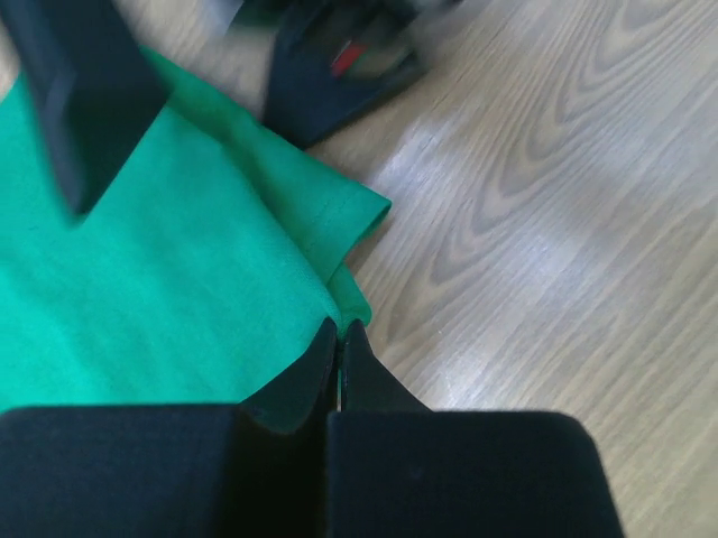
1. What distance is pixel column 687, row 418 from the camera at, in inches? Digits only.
7.9
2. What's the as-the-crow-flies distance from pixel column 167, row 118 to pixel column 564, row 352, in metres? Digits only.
0.212
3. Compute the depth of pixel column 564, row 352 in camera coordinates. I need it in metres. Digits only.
0.204
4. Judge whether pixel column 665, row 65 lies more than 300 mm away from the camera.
No.
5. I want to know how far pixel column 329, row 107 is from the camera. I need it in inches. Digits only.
7.2
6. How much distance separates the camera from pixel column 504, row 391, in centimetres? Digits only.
20.9
